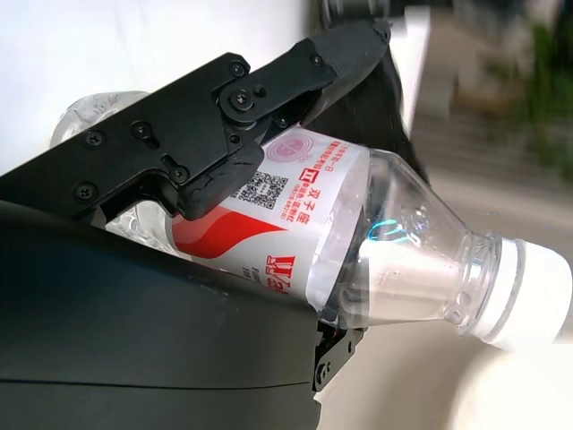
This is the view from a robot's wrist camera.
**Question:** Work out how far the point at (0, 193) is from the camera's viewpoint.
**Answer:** Approximately 62 millimeters

